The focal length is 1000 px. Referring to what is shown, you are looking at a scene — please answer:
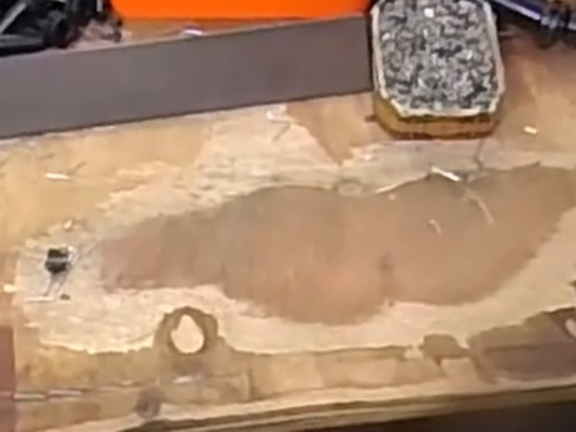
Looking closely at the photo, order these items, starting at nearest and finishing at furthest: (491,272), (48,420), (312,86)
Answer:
(48,420)
(491,272)
(312,86)

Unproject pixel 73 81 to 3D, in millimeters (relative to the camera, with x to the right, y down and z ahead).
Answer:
(-106, -67, 489)

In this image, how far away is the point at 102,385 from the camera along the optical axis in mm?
407

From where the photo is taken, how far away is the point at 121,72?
19.49 inches

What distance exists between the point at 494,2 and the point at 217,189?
17.3cm

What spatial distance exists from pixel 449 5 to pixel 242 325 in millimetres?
202

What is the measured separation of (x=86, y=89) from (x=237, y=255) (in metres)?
0.120

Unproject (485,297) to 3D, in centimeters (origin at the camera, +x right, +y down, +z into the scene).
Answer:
(8.5, 3.5, 43.4)

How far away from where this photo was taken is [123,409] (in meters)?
0.401

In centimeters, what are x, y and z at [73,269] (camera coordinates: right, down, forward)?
(-9.6, 2.4, 44.2)

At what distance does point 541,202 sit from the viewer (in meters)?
0.462

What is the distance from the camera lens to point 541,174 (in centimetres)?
46.9

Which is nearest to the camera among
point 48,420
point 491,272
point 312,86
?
point 48,420

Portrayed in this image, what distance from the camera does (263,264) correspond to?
0.448m

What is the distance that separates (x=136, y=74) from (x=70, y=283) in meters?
0.119

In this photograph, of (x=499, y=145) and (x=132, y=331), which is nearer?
(x=132, y=331)

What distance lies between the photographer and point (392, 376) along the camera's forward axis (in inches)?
16.18

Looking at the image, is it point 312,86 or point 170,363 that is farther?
point 312,86

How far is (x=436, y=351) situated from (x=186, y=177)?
5.63 inches

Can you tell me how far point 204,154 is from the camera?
0.479 metres

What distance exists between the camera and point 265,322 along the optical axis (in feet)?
1.402

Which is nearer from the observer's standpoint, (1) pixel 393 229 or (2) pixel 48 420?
(2) pixel 48 420
